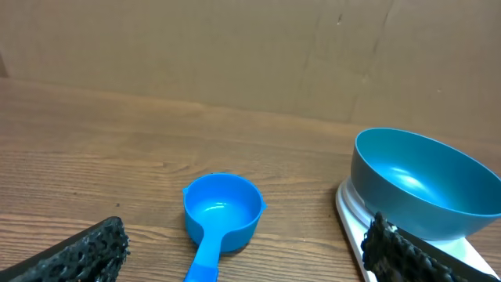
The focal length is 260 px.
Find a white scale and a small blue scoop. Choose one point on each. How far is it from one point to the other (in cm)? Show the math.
White scale: pixel (355, 215), depth ≈ 31.7 cm
Small blue scoop: pixel (225, 206), depth ≈ 31.8 cm
Difference in the image plane ≈ 16.4 cm
Depth difference = 31.8 - 31.7 = 0.1 cm
Straight-line distance = √(difference in the image plane² + depth difference²) = √(16.4² + 0.1²) = 16.4 cm
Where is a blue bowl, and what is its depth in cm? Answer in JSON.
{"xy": [421, 183], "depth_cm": 36.5}
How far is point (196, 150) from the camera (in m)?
0.437
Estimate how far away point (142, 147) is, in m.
0.420
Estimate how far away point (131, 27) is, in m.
0.531
